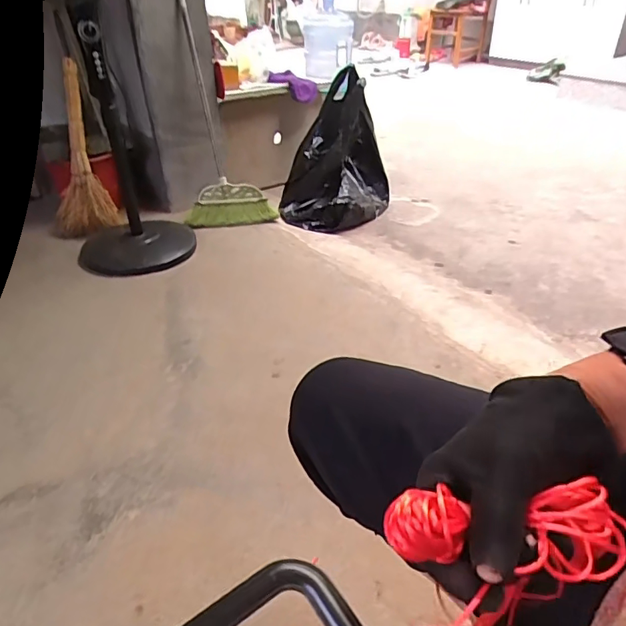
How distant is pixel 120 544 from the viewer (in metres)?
0.818

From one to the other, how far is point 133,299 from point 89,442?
1.579 feet

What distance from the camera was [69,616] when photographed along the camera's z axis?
74.6cm

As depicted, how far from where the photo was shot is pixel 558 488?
0.879 feet

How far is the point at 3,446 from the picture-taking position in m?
1.038

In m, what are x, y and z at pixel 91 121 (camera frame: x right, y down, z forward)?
(-0.746, -0.643, 1.647)

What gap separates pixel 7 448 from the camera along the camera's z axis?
1.034m

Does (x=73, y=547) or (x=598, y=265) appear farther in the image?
(x=598, y=265)

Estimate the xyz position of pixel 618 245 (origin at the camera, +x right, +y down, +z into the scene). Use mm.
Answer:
(1063, -233, 1701)

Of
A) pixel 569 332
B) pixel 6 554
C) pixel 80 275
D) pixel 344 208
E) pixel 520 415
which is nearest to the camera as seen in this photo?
pixel 520 415

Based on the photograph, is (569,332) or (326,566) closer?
(326,566)

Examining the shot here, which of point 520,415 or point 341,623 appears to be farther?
point 520,415

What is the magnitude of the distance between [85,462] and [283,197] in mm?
1548

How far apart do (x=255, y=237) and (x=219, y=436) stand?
92.3 cm

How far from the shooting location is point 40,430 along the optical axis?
3.525 feet

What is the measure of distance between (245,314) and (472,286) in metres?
0.722

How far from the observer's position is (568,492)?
0.266 m

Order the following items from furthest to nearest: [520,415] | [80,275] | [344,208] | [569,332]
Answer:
[344,208], [80,275], [569,332], [520,415]

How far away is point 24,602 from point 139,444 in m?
0.326

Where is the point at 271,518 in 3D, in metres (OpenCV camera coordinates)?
(-0.074, 0.368, 0.877)

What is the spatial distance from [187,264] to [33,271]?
531 millimetres

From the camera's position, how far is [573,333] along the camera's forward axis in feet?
4.286

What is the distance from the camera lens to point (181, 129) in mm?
1907
